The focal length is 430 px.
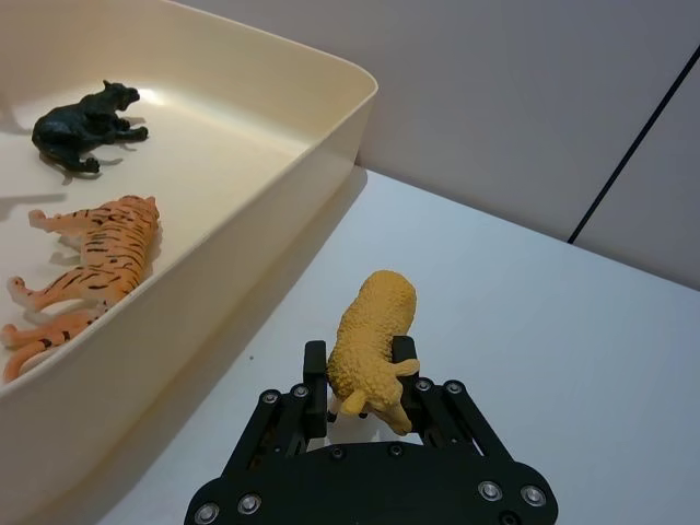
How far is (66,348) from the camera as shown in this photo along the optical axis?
0.11 metres

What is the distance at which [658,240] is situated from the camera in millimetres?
352

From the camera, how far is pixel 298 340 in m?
0.23

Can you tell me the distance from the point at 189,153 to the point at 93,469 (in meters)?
0.24

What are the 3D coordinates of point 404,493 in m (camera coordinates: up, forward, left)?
(-0.055, 0.101, -0.012)

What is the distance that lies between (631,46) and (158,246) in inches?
12.99

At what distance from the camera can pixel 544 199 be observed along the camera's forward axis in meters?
0.36

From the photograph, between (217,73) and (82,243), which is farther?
(217,73)

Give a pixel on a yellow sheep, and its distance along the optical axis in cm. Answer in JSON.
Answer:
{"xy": [372, 345], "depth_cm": 16.9}

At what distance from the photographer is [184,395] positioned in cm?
18.9

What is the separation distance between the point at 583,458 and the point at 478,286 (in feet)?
0.40

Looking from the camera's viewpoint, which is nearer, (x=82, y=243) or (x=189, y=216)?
(x=82, y=243)

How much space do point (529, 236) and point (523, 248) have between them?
21 mm

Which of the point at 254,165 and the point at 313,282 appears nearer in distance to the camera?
the point at 313,282

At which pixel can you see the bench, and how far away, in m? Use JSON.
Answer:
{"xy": [547, 340], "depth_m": 0.278}

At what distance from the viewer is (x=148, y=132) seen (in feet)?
1.12

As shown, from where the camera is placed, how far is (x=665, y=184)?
0.33 meters

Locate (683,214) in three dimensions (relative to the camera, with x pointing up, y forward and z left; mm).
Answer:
(38, 336, -261)

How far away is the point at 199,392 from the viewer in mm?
193

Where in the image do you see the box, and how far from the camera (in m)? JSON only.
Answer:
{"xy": [283, 179], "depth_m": 0.198}
